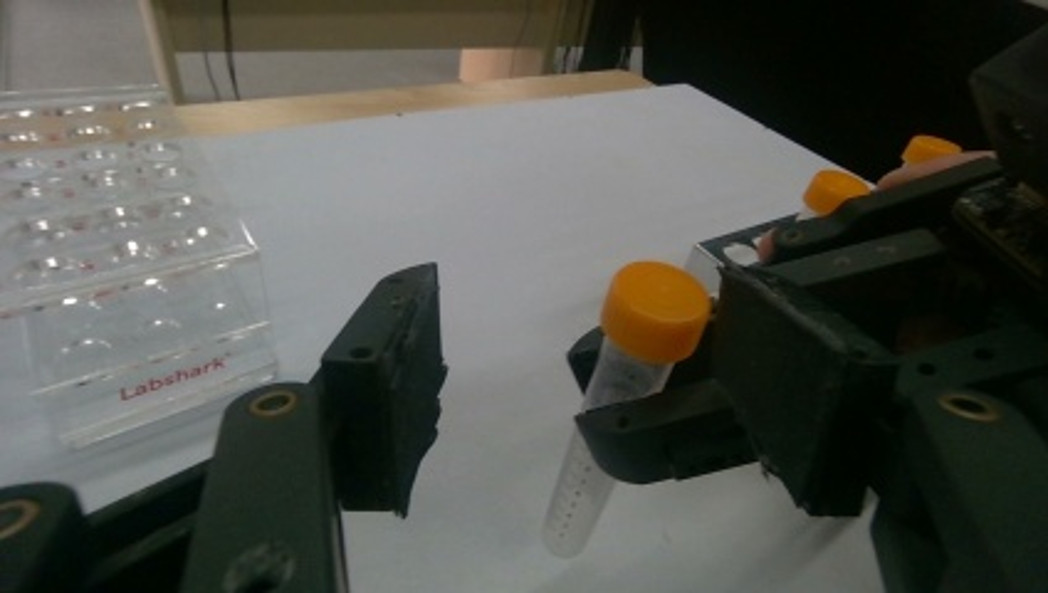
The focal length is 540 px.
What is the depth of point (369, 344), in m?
0.076
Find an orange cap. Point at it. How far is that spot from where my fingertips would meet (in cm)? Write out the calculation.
Where the fingertips would meet: at (568, 332), depth ~ 11.4 cm
Orange cap: at (656, 302), depth ~ 10.9 cm
Forward = object depth - fingertip depth = 10.9 - 11.4 = -0.5 cm
Right of the fingertips ~ 1.7 cm
Down from the fingertips ~ -0.6 cm
Total distance = sqrt(forward**2 + right**2 + down**2) = sqrt((-0.5)**2 + 1.7**2 + (-0.6)**2) = 1.9 cm
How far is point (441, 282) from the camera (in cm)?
31.5
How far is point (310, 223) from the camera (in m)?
0.334
